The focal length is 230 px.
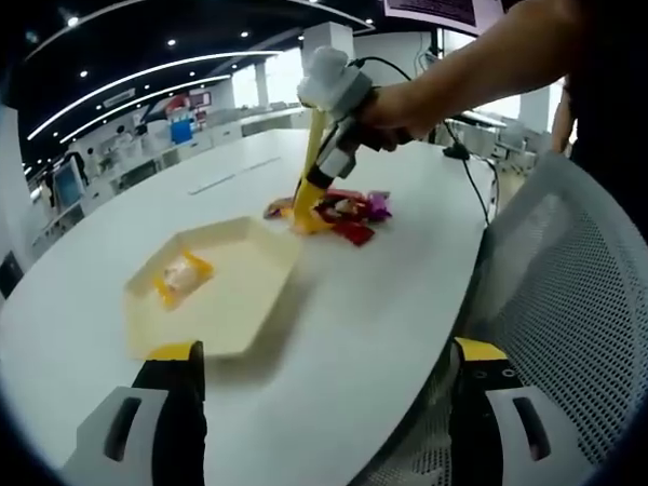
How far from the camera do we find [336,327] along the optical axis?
7.46 inches

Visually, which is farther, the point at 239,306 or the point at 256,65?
the point at 256,65

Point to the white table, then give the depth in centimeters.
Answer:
(329, 316), 19.9 centimeters

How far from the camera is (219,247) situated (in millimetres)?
288

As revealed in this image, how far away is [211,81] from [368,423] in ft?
23.658

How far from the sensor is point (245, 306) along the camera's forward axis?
20.9 centimetres

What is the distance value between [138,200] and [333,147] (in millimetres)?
704

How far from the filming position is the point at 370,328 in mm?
185

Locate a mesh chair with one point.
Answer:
(562, 306)

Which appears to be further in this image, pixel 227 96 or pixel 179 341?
pixel 227 96

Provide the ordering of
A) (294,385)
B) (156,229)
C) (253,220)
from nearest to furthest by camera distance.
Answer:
1. (294,385)
2. (253,220)
3. (156,229)

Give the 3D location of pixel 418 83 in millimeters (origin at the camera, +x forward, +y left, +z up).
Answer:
(183, -99, 169)

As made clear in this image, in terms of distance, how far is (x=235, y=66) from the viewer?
4.494 metres

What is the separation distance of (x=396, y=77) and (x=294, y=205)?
4.883m

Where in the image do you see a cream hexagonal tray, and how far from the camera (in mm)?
(216, 306), 209 mm

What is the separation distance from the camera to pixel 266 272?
9.65 inches

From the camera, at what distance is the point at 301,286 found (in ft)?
0.761

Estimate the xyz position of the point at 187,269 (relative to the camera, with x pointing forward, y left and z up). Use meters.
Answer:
(0.229, 0.158, -0.030)

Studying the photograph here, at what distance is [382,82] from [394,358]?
16.761 ft

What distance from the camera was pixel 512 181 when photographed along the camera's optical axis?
2.329 metres
